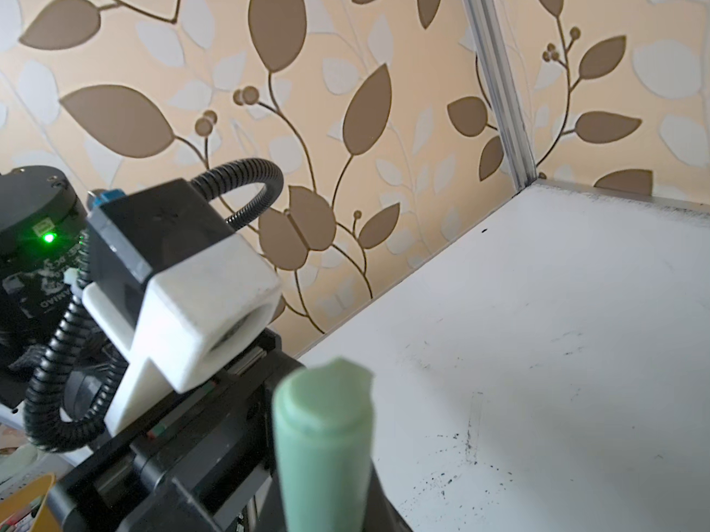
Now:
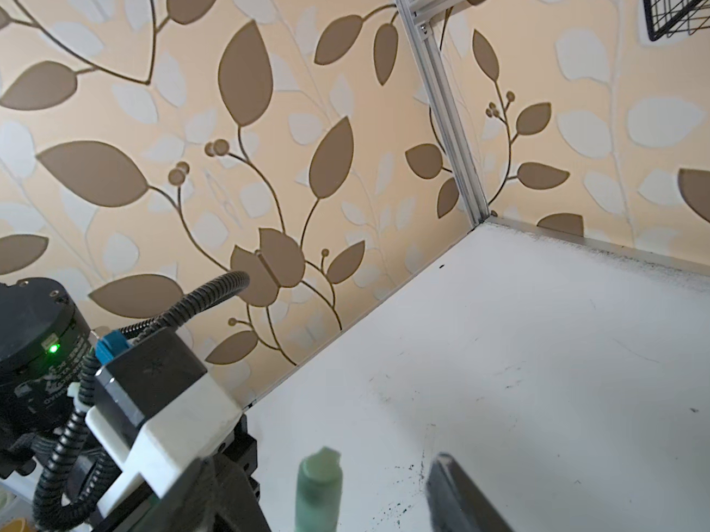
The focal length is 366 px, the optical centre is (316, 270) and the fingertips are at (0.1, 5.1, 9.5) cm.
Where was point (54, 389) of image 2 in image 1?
[52, 289]
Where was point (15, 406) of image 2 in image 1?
[6, 306]
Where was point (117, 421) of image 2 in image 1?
[119, 293]
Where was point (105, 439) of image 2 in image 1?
[107, 321]
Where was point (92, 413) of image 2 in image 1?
[90, 290]
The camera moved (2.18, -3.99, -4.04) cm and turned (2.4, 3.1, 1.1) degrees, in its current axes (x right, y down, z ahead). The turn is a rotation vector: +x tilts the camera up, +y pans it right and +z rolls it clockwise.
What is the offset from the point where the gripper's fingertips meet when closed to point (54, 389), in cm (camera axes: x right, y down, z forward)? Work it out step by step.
In image 1: (52, 289)
Lens distortion: small, but non-square pixels can throw off triangulation
Depth: about 19.8 cm
Right of the camera: about -14.3 cm
Down from the camera: about 6.0 cm
Offset = (right, down, depth) - fingertips = (-14.3, 6.0, 19.8) - (0.1, 5.1, 9.5) = (-14.4, 0.9, 10.3) cm
Would the fingertips close on that exact spot? no
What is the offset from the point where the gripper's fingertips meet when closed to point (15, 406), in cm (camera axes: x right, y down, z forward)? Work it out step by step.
In image 1: (6, 306)
Lens distortion: small, but non-square pixels can throw off triangulation
Depth: about 19.3 cm
Right of the camera: about -16.0 cm
Down from the camera: about 6.7 cm
Offset = (right, down, depth) - fingertips = (-16.0, 6.7, 19.3) - (0.1, 5.1, 9.5) = (-16.1, 1.6, 9.8) cm
Would the fingertips close on that exact spot? no
